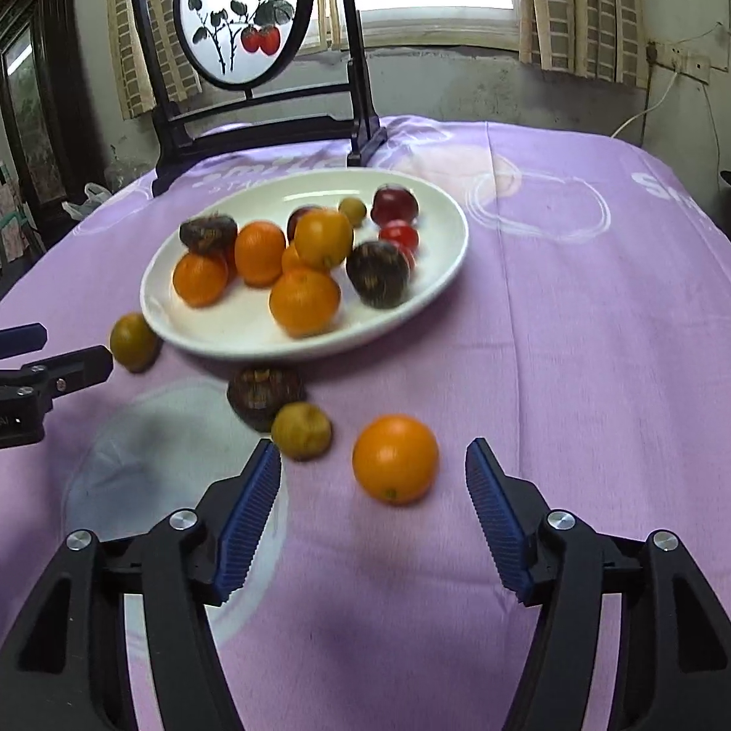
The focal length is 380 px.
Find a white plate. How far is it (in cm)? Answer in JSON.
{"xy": [236, 328], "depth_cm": 24.5}
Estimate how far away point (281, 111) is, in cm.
102.1
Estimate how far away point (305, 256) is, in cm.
22.1
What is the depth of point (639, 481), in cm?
14.5
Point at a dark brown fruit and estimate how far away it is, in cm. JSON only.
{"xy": [377, 267], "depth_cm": 22.2}
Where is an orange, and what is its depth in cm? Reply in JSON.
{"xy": [394, 457], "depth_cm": 14.8}
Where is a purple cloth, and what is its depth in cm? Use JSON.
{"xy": [603, 337], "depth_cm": 21.0}
